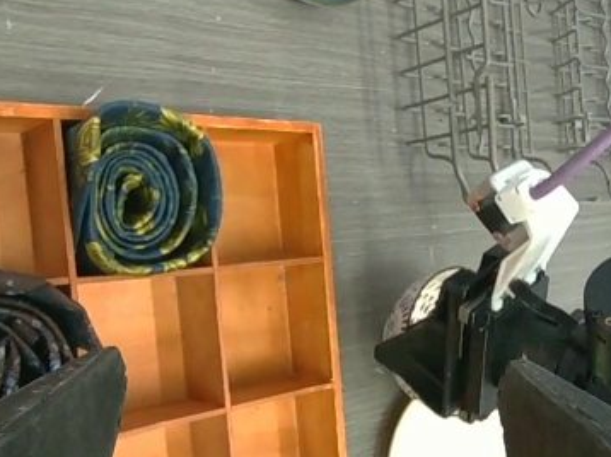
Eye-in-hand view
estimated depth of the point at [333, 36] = 52.5 cm.
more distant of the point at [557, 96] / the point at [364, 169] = The point at [557, 96].
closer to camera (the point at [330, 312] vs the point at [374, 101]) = The point at [330, 312].
